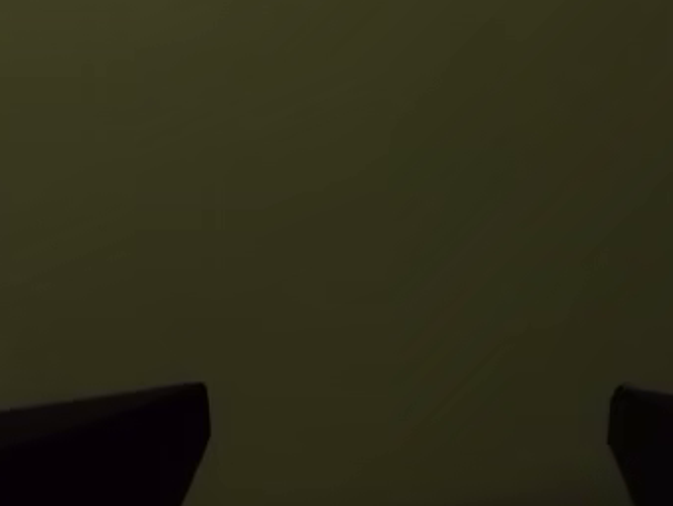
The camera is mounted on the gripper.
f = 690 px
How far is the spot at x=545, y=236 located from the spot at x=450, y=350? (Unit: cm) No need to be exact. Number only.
12
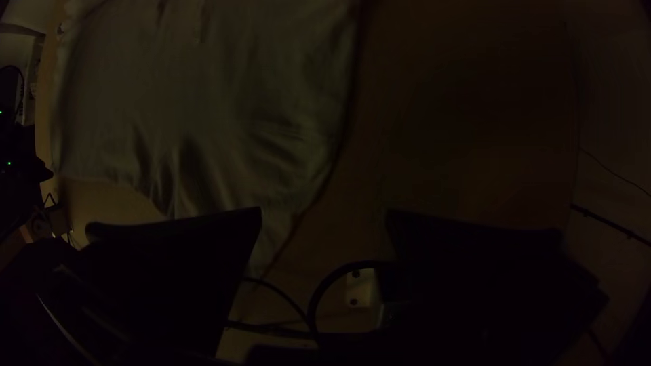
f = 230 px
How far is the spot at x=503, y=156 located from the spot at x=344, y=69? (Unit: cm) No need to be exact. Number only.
17
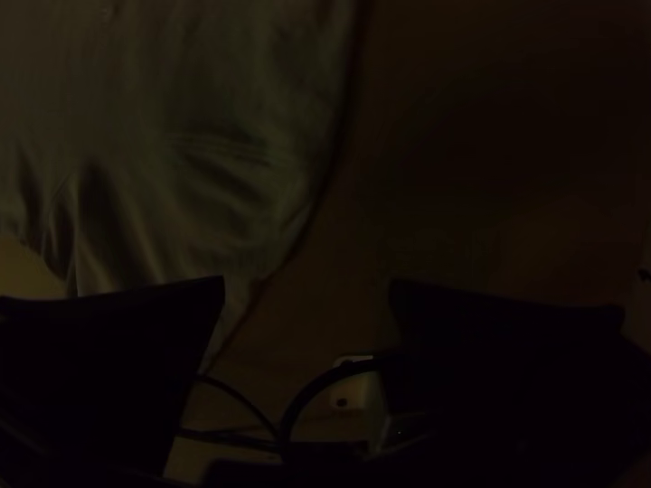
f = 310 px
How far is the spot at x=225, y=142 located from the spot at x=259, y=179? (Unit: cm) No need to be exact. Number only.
3
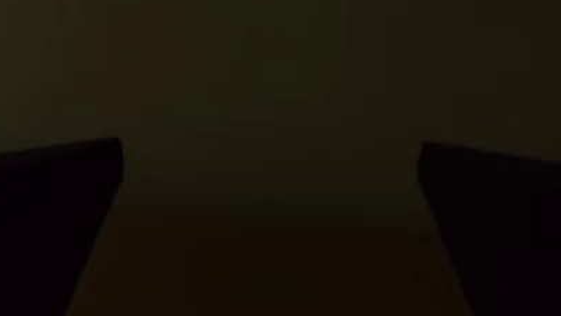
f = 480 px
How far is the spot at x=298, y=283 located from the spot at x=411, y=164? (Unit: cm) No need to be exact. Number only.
24
